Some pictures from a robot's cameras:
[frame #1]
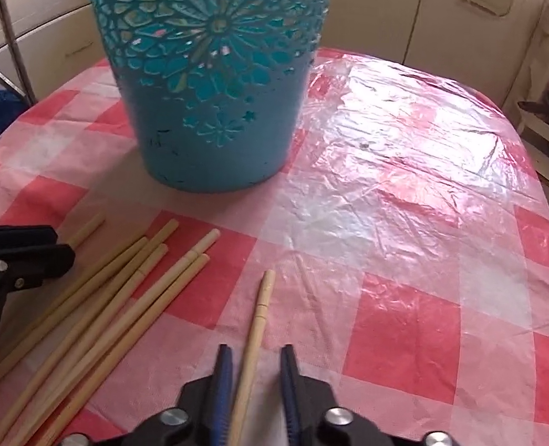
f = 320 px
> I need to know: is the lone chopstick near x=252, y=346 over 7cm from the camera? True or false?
True.
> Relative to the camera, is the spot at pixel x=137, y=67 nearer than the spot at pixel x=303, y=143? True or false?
True.
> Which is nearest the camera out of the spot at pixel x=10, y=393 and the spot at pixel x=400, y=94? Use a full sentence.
Between the spot at pixel x=10, y=393 and the spot at pixel x=400, y=94, the one more in the foreground is the spot at pixel x=10, y=393.
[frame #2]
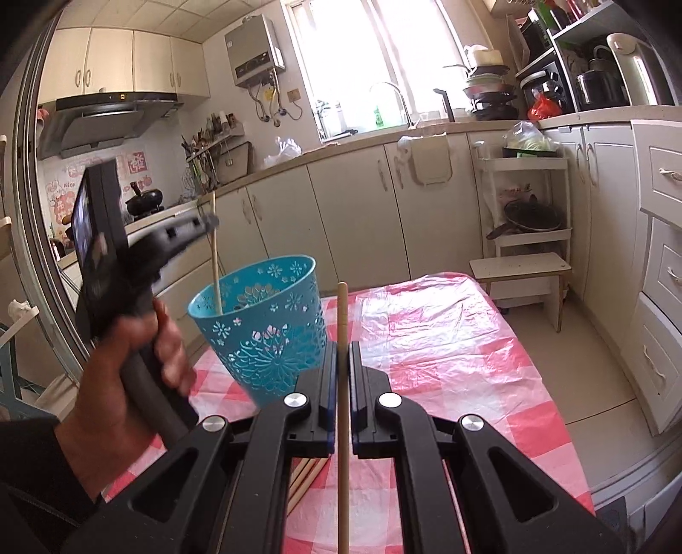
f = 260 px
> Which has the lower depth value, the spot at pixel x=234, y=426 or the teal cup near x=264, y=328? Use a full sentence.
Comparing the spot at pixel x=234, y=426 and the teal cup near x=264, y=328, the smaller distance from the camera belongs to the spot at pixel x=234, y=426.
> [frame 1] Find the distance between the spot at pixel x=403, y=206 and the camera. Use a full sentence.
The depth at the spot at pixel x=403, y=206 is 19.1cm.
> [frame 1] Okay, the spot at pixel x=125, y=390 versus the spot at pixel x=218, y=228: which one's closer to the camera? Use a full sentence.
In the comparison between the spot at pixel x=125, y=390 and the spot at pixel x=218, y=228, the closer to the camera is the spot at pixel x=125, y=390.
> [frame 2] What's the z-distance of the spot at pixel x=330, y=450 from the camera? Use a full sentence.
The depth of the spot at pixel x=330, y=450 is 6.8cm.
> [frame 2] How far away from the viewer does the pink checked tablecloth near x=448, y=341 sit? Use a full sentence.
The depth at the pink checked tablecloth near x=448, y=341 is 32.0cm.
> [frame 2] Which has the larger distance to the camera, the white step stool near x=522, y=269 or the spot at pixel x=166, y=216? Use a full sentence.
Of the white step stool near x=522, y=269 and the spot at pixel x=166, y=216, the more remote from the camera is the spot at pixel x=166, y=216.
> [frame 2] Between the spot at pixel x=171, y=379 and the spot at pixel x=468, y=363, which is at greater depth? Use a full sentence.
Comparing the spot at pixel x=468, y=363 and the spot at pixel x=171, y=379, the more distant object is the spot at pixel x=468, y=363.
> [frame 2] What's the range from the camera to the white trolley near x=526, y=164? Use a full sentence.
The white trolley near x=526, y=164 sits 66.9cm from the camera.
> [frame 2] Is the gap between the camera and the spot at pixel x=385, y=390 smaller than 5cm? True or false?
False.
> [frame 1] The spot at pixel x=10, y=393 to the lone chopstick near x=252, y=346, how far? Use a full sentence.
The distance of the spot at pixel x=10, y=393 from the lone chopstick near x=252, y=346 is about 12.0cm.
